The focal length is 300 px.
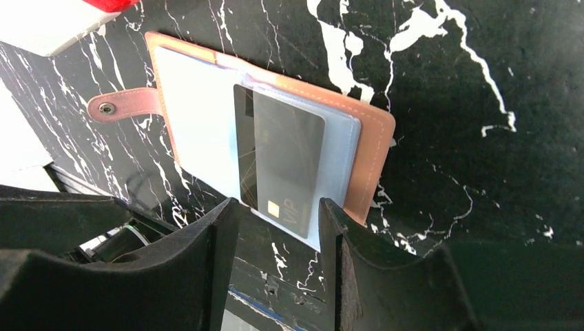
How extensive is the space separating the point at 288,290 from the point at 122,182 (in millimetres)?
249

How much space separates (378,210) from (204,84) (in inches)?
4.56

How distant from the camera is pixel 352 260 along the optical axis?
7.2 centimetres

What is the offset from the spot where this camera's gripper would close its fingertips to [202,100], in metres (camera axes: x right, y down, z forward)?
(-0.045, -0.057, 0.025)

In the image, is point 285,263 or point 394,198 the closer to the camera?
point 394,198

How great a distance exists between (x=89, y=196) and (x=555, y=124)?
7.65 inches

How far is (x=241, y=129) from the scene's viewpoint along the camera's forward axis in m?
0.165

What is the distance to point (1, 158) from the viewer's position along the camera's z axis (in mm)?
498

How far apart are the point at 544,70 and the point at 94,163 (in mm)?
454

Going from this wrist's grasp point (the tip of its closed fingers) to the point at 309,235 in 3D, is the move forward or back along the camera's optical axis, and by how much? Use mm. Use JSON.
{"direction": "forward", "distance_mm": 31}

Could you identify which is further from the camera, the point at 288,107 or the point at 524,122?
the point at 288,107

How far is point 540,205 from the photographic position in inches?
4.23

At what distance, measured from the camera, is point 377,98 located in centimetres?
12.3

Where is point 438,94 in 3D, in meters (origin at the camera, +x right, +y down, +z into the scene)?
(0.053, -0.027, 0.108)

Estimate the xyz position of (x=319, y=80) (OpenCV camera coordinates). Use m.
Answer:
(0.012, -0.040, 0.134)

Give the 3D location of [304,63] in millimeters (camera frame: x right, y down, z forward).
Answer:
(5, -47, 134)

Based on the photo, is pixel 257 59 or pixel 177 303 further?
pixel 257 59

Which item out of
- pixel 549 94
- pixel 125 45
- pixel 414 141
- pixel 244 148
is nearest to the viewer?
pixel 549 94

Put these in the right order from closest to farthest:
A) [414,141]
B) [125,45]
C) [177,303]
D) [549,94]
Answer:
[177,303]
[549,94]
[414,141]
[125,45]

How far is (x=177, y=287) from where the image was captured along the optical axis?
0.220ft

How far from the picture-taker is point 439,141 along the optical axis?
11.7 cm

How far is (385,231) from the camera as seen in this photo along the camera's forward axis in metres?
0.157

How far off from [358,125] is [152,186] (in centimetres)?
26.2

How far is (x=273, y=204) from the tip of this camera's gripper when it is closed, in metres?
0.035

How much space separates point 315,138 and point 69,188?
62.6 cm

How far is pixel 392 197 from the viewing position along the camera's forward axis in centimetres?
14.3

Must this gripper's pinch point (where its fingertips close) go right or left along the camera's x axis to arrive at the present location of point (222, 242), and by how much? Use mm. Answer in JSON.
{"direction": "left", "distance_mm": 18}
